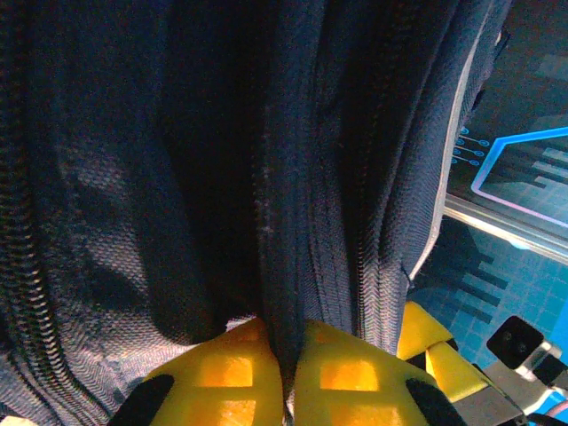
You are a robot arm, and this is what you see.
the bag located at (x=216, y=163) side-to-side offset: Left by 1.6 cm
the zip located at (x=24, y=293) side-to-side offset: Left by 5.0 cm
